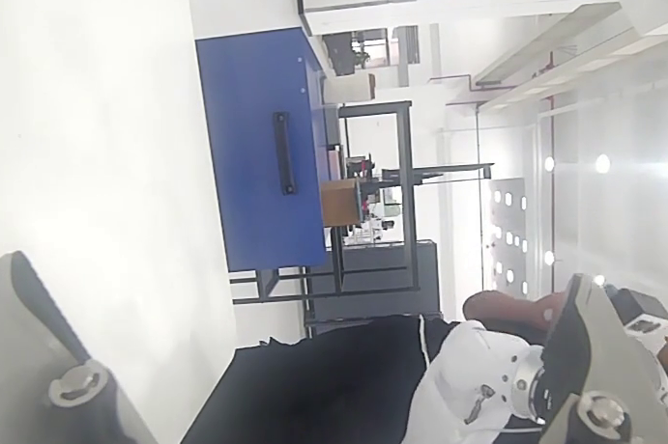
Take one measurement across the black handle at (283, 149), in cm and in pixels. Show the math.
Physical size ≈ 13.8 cm
Edges: (280, 111), (288, 194)
Size in the image = √((288 − 280)² + (194 − 111)²) = 83 px
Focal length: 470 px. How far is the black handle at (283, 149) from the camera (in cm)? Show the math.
Depth = focal length × physical size ÷ size in the image = 470 × 13.8 ÷ 83 = 78.1 cm
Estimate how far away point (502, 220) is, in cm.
691.9
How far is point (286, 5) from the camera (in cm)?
547.2
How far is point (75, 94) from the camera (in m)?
0.38
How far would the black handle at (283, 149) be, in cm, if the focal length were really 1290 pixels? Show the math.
Depth = focal length × physical size ÷ size in the image = 1290 × 13.8 ÷ 83 = 214.5 cm
